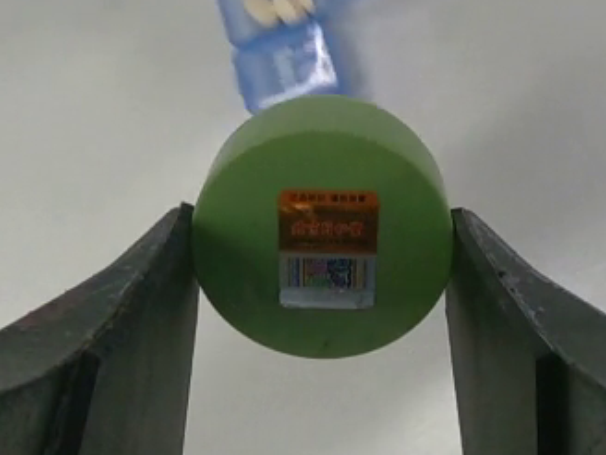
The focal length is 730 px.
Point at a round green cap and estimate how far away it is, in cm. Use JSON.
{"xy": [322, 228], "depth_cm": 13.1}
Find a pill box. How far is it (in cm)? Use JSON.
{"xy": [292, 34], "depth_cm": 28.2}
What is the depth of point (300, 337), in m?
0.14
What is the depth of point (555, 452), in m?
0.08
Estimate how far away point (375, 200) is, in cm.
12.9
